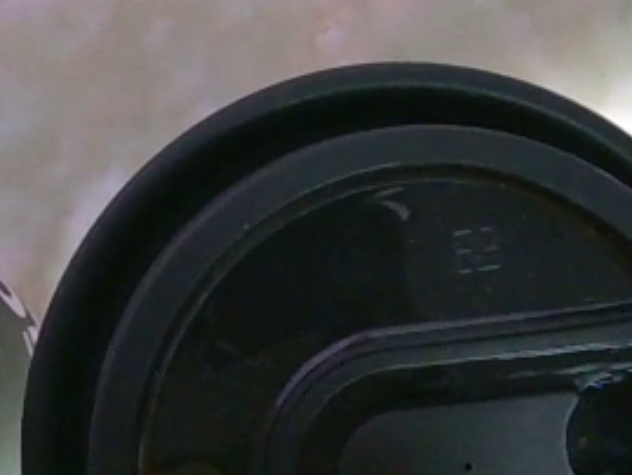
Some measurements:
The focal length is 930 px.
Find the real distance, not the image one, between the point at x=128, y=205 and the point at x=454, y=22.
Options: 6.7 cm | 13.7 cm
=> 13.7 cm
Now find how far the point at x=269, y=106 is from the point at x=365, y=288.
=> 2.4 cm
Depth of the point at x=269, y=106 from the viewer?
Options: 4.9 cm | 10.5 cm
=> 10.5 cm
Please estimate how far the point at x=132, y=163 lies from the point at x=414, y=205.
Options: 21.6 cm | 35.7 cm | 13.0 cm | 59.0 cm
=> 13.0 cm
